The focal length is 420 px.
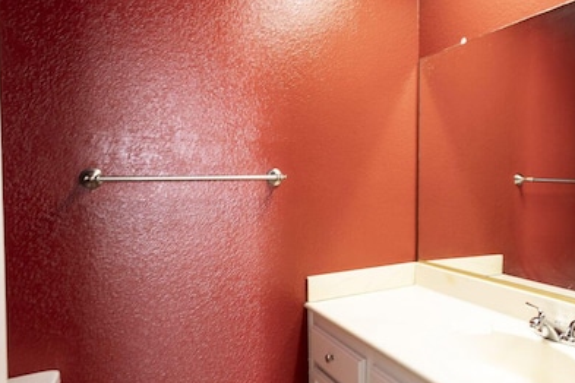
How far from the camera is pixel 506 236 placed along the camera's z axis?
4.83 feet

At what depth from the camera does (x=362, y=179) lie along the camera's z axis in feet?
5.59

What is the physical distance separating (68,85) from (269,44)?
2.10ft

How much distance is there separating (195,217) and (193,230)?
0.14 ft

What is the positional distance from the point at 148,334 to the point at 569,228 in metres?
1.39

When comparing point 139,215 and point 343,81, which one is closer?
point 139,215

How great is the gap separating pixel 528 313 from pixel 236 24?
1.37 metres

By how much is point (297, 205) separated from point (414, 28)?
37.7 inches

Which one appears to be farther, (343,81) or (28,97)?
(343,81)

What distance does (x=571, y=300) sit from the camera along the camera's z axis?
115 cm

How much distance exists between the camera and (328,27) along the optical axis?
163 centimetres

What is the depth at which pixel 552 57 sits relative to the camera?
1.28 m

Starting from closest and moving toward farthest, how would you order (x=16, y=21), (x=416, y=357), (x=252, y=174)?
(x=416, y=357) → (x=16, y=21) → (x=252, y=174)

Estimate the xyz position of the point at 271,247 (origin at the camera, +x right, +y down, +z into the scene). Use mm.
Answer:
(-48, 204, 1556)

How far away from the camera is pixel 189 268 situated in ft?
4.77

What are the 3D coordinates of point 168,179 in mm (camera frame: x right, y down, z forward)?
(-353, -38, 1379)

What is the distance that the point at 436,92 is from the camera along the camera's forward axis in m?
1.72

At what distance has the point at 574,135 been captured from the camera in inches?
48.4

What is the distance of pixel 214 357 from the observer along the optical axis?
4.87 feet

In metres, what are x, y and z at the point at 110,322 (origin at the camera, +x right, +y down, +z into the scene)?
(-0.52, 0.40, 1.38)

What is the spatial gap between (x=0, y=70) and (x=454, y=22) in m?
1.51

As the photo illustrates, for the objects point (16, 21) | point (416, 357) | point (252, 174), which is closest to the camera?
point (416, 357)

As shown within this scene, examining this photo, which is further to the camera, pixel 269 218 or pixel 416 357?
pixel 269 218
